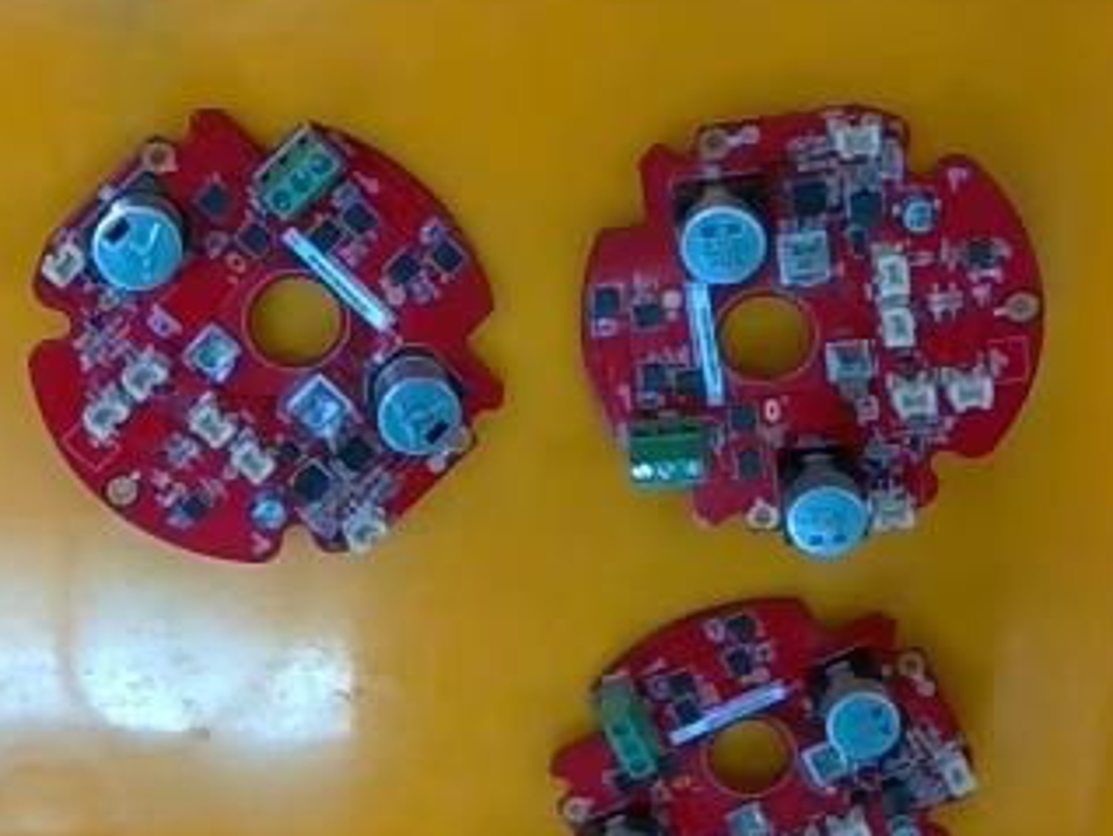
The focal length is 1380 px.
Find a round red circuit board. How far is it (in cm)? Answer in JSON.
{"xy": [918, 320], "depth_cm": 27.2}
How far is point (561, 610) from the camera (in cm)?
31.0
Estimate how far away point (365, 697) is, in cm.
31.7
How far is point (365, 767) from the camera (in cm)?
32.4
